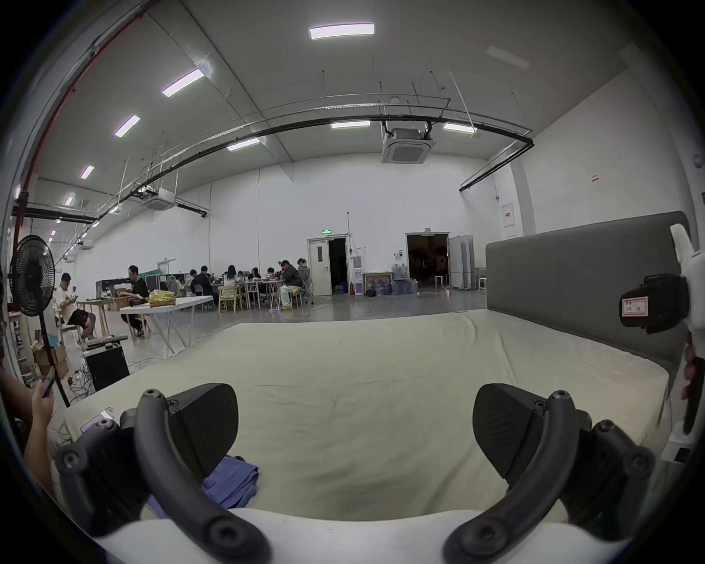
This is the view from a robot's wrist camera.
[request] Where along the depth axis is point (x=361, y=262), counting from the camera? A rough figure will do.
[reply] 734 cm
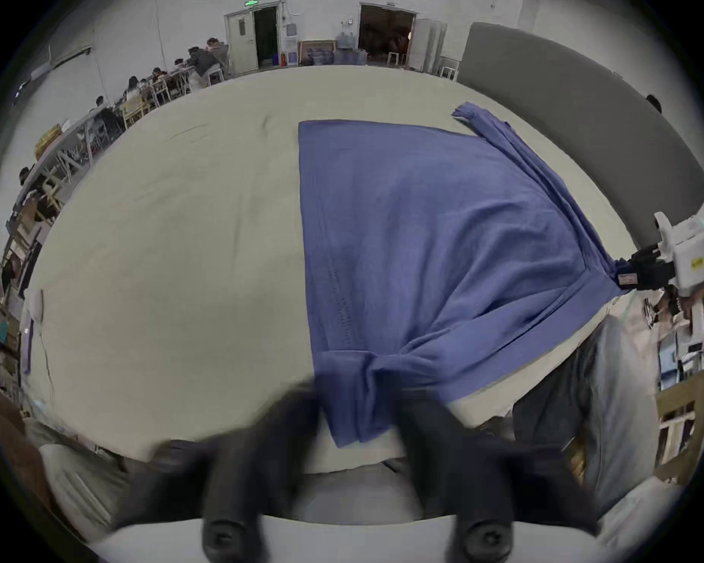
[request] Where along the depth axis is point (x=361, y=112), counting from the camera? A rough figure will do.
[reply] 33 cm
